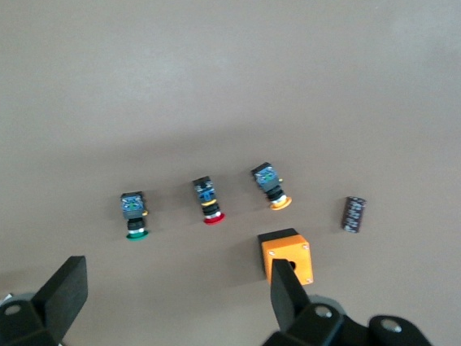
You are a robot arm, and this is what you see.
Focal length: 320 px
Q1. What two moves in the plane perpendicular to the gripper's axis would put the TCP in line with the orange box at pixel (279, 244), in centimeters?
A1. Go 14.6 cm right and 14.3 cm down.

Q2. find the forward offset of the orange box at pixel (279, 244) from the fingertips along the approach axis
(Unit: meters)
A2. Roughly 0.362 m.

